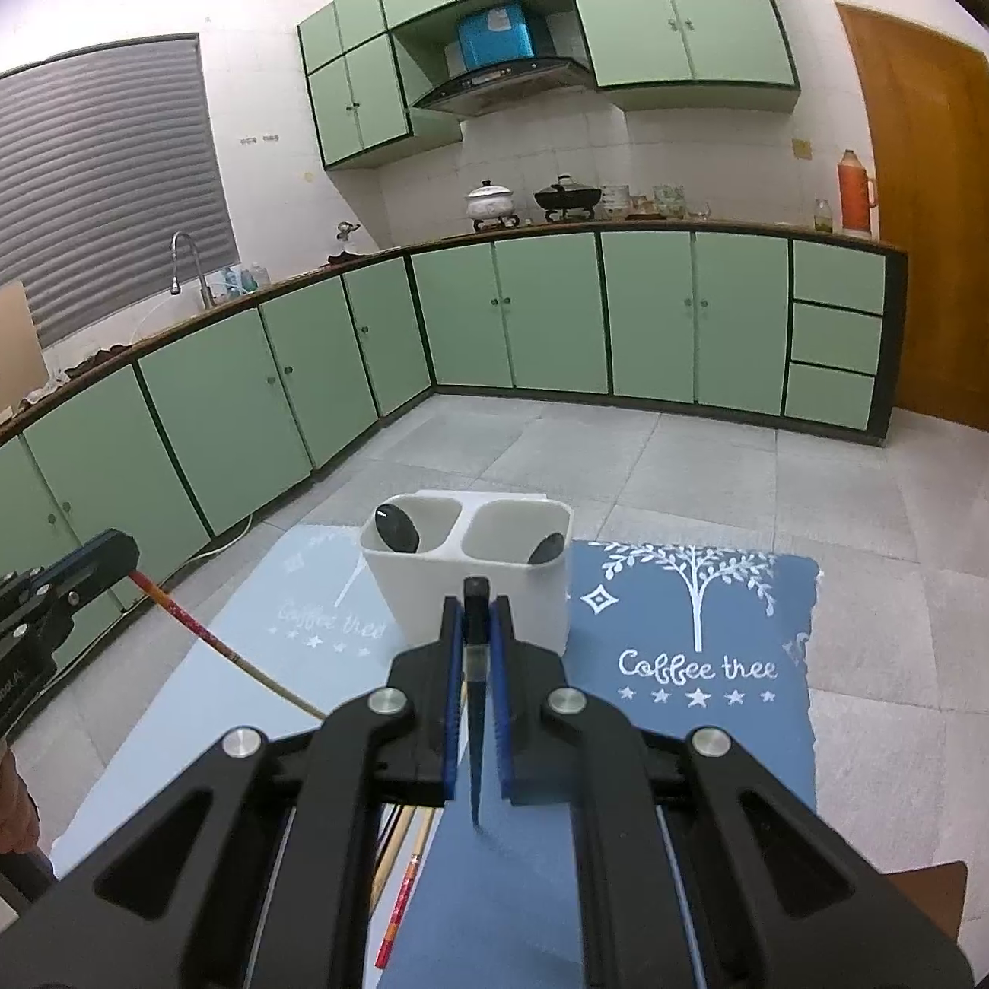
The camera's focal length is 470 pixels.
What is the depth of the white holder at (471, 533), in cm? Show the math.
True span ≈ 14.0 cm
Edges: (369, 566), (568, 575)
Apparent span = √((568 − 369)² + (575 − 566)²) = 199 px
Distance from the camera = focal length × true span ÷ apparent span = 470 × 14.0 ÷ 199 = 33.1 cm
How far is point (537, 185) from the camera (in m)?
1.95
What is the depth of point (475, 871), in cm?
22.3
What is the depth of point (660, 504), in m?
1.31
